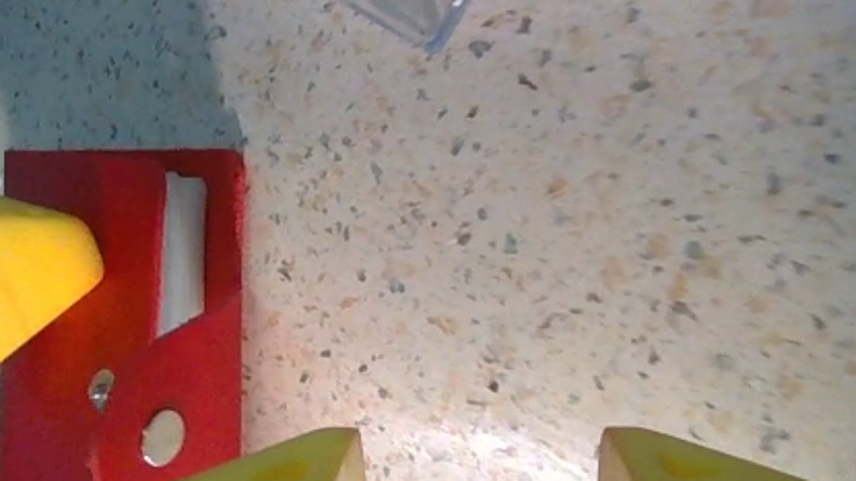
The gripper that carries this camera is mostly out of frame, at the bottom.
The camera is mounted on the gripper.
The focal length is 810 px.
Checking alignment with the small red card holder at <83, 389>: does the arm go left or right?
left
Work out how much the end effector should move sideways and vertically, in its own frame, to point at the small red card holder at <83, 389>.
left 9.0 cm and down 5.4 cm
